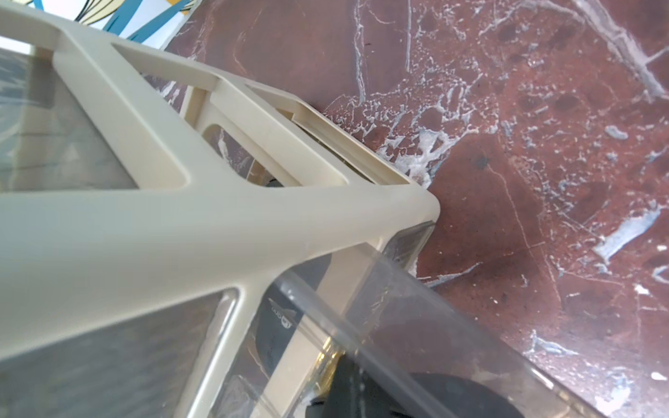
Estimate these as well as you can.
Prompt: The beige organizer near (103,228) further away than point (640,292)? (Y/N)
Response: N

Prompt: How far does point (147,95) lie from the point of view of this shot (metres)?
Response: 0.112 metres

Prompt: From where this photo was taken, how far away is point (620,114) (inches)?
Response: 6.1 inches

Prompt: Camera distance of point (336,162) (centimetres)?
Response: 15.3 centimetres

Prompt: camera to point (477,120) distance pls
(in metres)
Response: 0.196 metres

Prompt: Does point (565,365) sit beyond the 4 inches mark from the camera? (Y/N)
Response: Y

